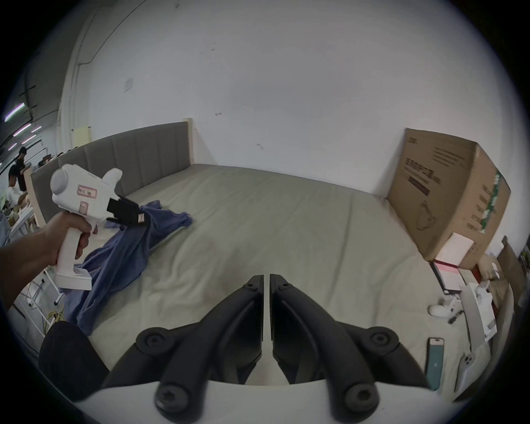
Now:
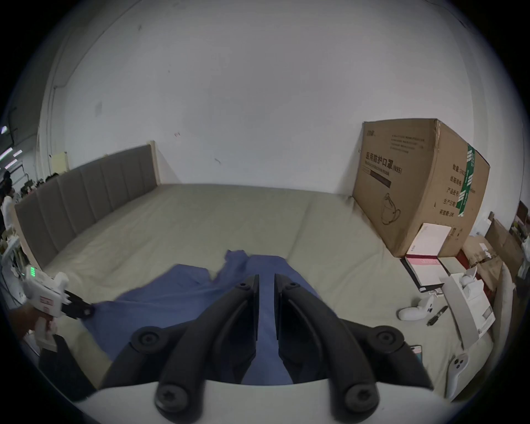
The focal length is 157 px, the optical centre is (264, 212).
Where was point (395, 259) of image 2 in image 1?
[425, 262]
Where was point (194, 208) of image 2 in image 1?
[238, 190]
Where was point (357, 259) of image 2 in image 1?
[397, 257]
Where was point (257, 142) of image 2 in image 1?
[303, 133]
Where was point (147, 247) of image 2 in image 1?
[192, 226]
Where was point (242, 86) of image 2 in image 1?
[292, 75]
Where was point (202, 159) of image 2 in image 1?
[243, 142]
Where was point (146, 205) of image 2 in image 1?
[182, 182]
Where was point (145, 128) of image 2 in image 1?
[181, 106]
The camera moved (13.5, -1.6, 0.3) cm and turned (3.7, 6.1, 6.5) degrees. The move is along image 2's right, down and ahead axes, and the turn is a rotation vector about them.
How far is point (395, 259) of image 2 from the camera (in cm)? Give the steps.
In image 1: (425, 262)
Lens distortion: too large to triangulate
Estimated depth ≈ 42.2 cm
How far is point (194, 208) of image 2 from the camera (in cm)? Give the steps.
In image 1: (238, 190)
Lens distortion: too large to triangulate
Estimated depth ≈ 72.7 cm
